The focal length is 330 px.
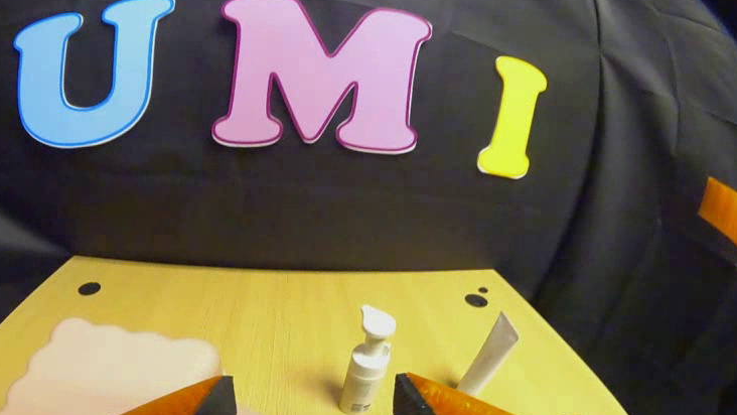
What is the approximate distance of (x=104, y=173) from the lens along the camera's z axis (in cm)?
45.9

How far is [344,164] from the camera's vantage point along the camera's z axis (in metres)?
0.58

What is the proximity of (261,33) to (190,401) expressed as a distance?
21.34 inches

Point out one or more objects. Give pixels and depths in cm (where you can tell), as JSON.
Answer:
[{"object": "closed pink suitcase", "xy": [104, 373]}, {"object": "tube", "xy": [489, 355], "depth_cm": 36.5}, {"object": "upright pump bottle", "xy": [365, 363], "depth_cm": 31.8}, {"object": "desk", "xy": [296, 307], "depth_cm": 59.7}]

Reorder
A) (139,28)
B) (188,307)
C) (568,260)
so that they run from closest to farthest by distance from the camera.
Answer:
(139,28)
(188,307)
(568,260)

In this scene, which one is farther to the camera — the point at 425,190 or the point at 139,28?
the point at 425,190

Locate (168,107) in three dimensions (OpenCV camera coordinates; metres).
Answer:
(-0.321, -0.198, 0.443)

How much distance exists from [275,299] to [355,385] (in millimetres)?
330

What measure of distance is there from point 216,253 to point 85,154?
14.25 inches

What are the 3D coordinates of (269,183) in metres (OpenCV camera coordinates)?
(-0.175, -0.050, 0.560)

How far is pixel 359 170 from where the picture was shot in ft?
1.92

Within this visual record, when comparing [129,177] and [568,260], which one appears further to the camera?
[568,260]

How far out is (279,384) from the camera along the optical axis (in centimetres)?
40.6

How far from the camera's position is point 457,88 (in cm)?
55.4

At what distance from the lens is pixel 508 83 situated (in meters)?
0.58

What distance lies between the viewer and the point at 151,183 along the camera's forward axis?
1.628ft

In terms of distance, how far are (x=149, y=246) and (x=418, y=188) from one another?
563 millimetres

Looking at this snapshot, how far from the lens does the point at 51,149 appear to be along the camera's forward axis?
407 millimetres
